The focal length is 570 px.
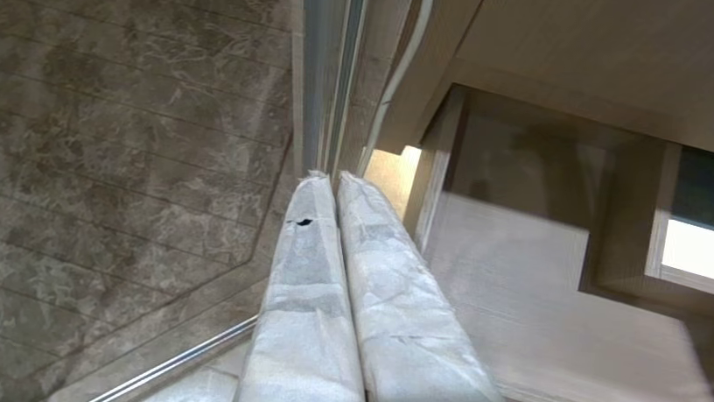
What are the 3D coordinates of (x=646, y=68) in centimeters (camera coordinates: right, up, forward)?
(25.8, 11.9, 55.1)

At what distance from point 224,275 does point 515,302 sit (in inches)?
19.15

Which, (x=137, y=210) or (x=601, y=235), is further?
(x=137, y=210)

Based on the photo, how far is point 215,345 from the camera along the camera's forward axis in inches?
36.66

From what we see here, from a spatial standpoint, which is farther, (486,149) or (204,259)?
(204,259)

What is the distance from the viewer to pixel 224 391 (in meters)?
0.948

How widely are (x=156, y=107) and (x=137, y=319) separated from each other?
401 mm

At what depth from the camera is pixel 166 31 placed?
1.092m

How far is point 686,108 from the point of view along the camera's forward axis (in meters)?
0.601

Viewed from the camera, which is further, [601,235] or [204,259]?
[204,259]

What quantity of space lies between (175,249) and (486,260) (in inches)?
20.94

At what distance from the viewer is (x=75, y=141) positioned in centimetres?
100.4

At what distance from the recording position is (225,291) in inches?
38.40

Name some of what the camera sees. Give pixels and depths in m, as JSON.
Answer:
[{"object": "floor", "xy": [92, 124], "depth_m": 1.018}]

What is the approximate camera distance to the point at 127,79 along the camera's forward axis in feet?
3.454

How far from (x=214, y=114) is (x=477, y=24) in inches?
25.39

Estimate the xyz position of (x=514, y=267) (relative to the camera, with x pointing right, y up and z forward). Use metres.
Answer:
(0.215, -0.093, 0.815)

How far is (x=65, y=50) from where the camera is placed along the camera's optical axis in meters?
1.051
